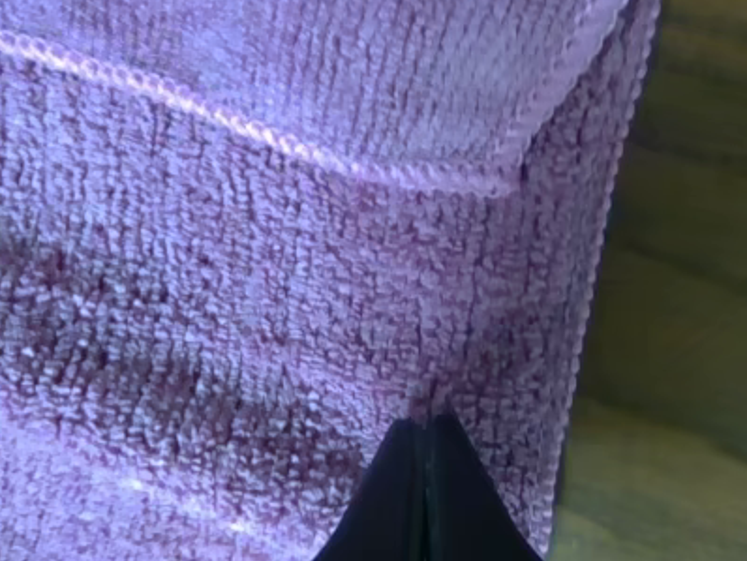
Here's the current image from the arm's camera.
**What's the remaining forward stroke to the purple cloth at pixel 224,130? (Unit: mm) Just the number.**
24

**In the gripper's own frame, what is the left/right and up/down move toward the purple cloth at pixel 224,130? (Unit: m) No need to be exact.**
left by 0.03 and up by 0.05

